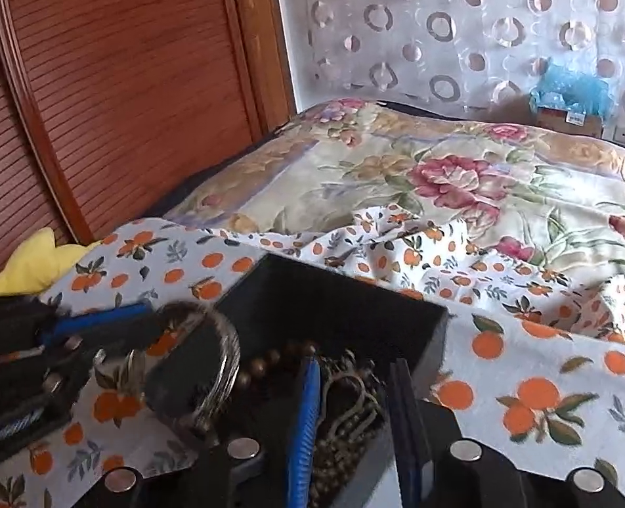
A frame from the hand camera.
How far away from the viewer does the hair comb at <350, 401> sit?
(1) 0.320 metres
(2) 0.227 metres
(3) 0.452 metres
2
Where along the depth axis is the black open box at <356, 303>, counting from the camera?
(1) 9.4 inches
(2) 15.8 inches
1
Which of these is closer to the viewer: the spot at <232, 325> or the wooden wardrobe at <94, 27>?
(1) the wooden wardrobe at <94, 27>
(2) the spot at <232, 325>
2
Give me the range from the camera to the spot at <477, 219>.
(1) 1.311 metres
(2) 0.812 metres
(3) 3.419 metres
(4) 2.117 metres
2
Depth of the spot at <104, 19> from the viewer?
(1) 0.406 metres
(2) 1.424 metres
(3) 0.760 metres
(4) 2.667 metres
3
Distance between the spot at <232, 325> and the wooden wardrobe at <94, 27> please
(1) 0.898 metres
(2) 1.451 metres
1
